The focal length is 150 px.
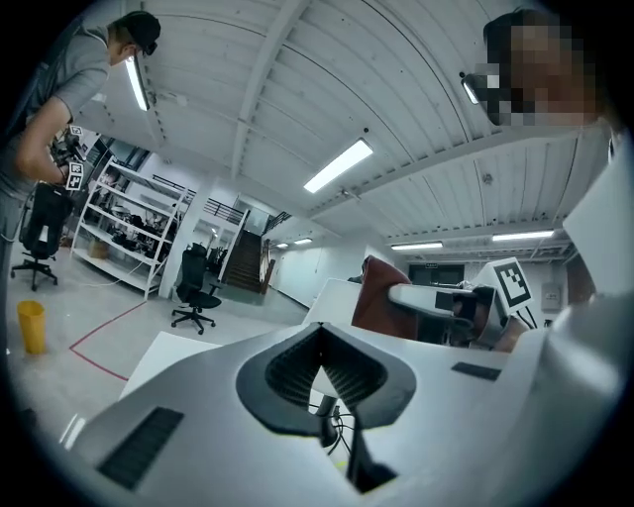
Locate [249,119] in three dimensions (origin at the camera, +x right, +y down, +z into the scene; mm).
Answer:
(-901, -1739, 1474)

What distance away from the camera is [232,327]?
2.19 meters

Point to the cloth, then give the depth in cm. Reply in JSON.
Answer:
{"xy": [378, 296], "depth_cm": 18.4}

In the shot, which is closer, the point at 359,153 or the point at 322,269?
the point at 359,153

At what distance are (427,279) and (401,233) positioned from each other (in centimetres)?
190.8

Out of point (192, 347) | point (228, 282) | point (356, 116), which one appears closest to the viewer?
point (192, 347)

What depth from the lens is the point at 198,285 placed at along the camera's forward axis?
1.88 m

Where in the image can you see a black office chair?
[195, 290]

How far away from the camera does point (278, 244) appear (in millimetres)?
5316

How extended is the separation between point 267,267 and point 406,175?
4353mm

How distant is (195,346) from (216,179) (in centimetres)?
334.4

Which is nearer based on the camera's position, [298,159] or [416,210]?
[298,159]

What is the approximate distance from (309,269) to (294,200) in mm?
2550

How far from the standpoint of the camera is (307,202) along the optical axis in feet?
11.24

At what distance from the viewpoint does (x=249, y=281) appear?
4.41 meters

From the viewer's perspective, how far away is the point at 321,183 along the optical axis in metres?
2.02

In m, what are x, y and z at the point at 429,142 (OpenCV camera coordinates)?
(1.287, -1.268, 1.254)

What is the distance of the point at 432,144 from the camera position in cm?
125.6

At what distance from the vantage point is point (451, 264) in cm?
350.0
